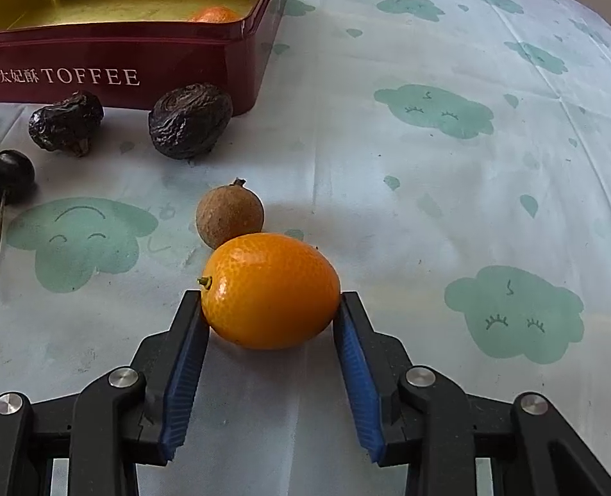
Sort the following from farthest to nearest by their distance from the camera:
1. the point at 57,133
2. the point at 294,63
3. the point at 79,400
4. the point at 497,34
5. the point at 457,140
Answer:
the point at 497,34
the point at 294,63
the point at 457,140
the point at 57,133
the point at 79,400

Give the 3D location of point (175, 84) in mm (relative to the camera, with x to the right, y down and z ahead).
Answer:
(-61, -77, 168)

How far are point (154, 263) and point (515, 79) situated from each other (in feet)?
0.868

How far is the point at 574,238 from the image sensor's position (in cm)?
16.9

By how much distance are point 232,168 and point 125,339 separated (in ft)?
0.280

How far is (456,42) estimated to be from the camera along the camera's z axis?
0.257m

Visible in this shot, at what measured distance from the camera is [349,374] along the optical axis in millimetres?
102

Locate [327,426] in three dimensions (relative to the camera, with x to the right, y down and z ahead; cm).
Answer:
(0.8, 5.7, 11.7)

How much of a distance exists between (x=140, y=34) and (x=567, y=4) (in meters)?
0.569

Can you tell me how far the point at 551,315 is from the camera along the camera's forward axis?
0.145m

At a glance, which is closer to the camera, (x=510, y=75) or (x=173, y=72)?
(x=173, y=72)

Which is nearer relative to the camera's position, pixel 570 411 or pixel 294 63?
pixel 570 411

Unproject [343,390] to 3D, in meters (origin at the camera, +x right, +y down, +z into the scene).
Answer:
(0.013, 0.047, 0.124)

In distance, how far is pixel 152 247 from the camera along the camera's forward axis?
0.469 feet

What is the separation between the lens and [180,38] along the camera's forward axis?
149 mm

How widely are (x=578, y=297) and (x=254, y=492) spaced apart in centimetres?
15.6

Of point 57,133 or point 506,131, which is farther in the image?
point 506,131

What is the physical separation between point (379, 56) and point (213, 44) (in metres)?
0.123

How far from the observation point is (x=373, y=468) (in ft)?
0.364

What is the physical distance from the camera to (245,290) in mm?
103

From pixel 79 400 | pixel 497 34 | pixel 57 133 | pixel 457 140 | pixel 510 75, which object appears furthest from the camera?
pixel 497 34

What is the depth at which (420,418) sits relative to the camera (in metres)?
0.074

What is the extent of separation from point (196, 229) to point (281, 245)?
53mm
